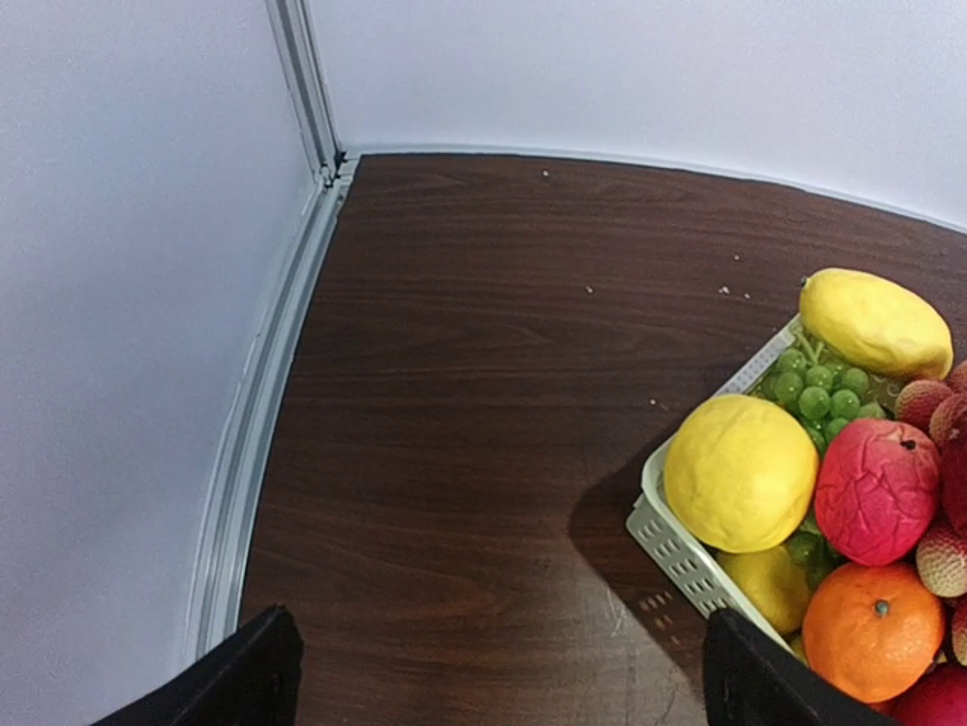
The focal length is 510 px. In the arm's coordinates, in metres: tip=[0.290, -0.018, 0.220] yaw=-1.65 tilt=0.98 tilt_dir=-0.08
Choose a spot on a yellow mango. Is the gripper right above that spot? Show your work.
Yellow mango: at (874, 321)
Going straight down, the gripper lands at: (500, 653)
Gap right in the picture: about 0.218 m
Gap up in the picture: about 0.155 m
Picture right, in the arm's axes = (cos(yaw), sin(yaw)) = (cos(-1.65), sin(-1.65)) = (-0.079, -0.997)
Picture up, in the arm's axes = (-sin(yaw), cos(yaw)) = (0.997, -0.079)
Move = gap right * picture right + gap up * picture up = 0.218 * (-0.079, -0.997) + 0.155 * (0.997, -0.079) = (0.137, -0.230) m
Goal = tip + move = (0.290, -0.018) + (0.137, -0.230) = (0.427, -0.248) m
Distance to move = sqrt(0.137^2 + (-0.230)^2) = 0.268 m
Lined up (within 0.02 m)? 0.268 >= 0.02, so no
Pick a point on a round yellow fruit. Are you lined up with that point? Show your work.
Round yellow fruit: at (741, 472)
Going straight down, the gripper lands at: (500, 653)
Gap right in the picture: about 0.103 m
Gap up in the picture: about 0.067 m
Picture right, in the arm's axes = (cos(yaw), sin(yaw)) = (cos(-1.65), sin(-1.65)) = (-0.079, -0.997)
Picture up, in the arm's axes = (-sin(yaw), cos(yaw)) = (0.997, -0.079)
Move = gap right * picture right + gap up * picture up = 0.103 * (-0.079, -0.997) + 0.067 * (0.997, -0.079) = (0.059, -0.108) m
Goal = tip + move = (0.290, -0.018) + (0.059, -0.108) = (0.349, -0.126) m
Distance to move = sqrt(0.059^2 + (-0.108)^2) = 0.123 m
Lined up (within 0.02 m)? 0.123 >= 0.02, so no
